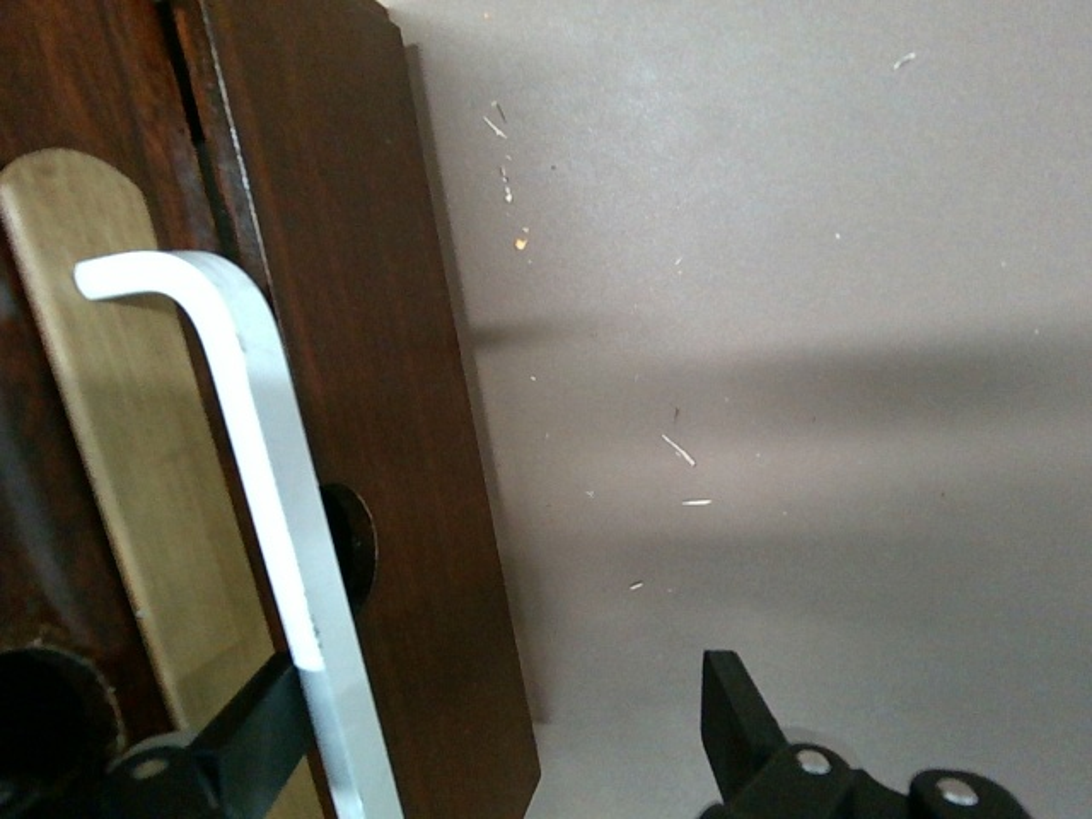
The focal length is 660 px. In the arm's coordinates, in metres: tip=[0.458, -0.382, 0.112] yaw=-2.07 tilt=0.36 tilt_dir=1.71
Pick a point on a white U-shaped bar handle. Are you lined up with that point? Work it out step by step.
White U-shaped bar handle: at (226, 306)
Spot straight below the gripper: (610, 483)
Offset right in the image ≈ -0.041 m
Offset up in the image ≈ 0.092 m
Image right, in the arm's axes = (cos(yaw), sin(yaw)) = (cos(-2.07), sin(-2.07)) = (-0.479, -0.878)
Image up, in the arm's axes = (-sin(yaw), cos(yaw)) = (0.878, -0.479)
Move = offset right * image right + offset up * image up = -0.041 * (-0.479, -0.878) + 0.092 * (0.878, -0.479) = (0.100, -0.008) m
New position = tip + move = (0.458, -0.382) + (0.100, -0.008) = (0.558, -0.390) m
Distance to move = sqrt(0.100^2 + (-0.008)^2) = 0.100 m
Lined up (within 0.02 m)? 0.100 >= 0.02, so no
